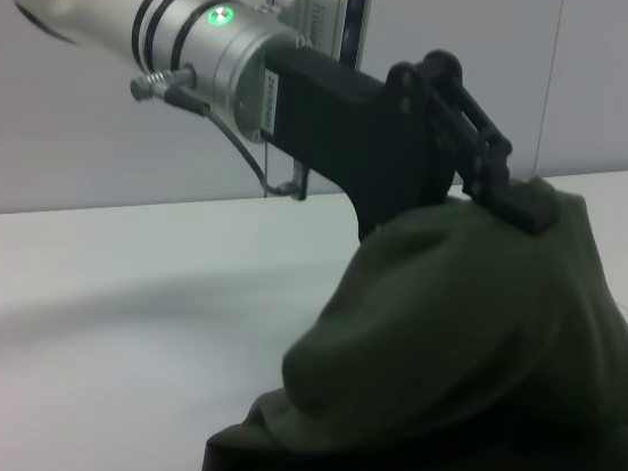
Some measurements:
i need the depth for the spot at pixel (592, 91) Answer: around 99.7 cm
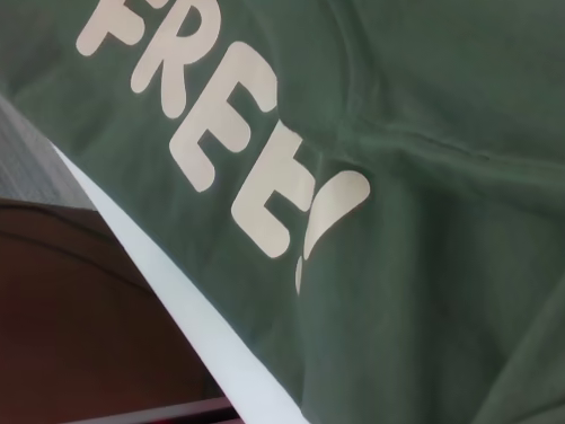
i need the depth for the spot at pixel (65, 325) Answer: around 89.9 cm
